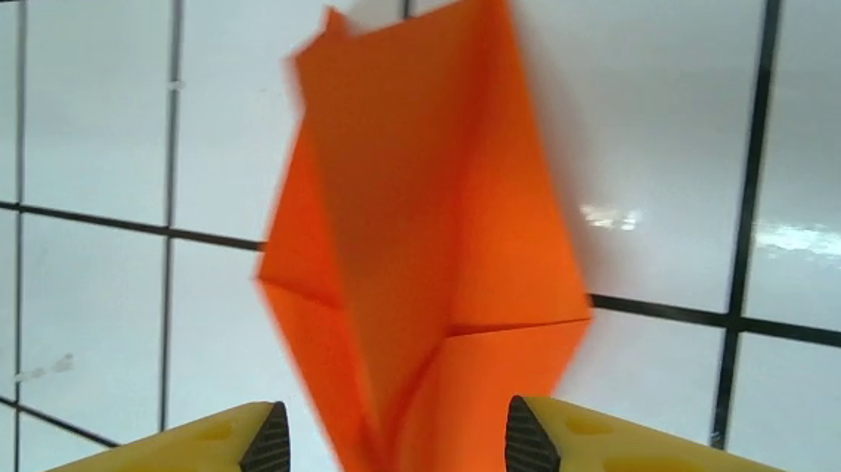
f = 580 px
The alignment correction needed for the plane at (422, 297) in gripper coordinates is 0.3 inches right and 0.8 inches down.
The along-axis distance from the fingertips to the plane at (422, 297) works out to 2.6 inches.
